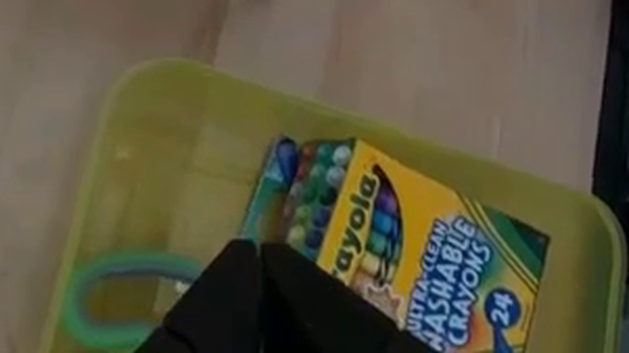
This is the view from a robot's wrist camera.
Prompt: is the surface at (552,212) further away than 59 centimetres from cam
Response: No.

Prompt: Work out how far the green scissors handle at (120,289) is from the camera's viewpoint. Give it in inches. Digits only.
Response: 9.1

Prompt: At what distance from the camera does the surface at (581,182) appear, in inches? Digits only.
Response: 13.8

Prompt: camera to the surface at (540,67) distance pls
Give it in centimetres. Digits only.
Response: 34.7

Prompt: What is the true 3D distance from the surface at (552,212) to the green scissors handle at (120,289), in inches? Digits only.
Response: 7.4

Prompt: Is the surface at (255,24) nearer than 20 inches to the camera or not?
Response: Yes.

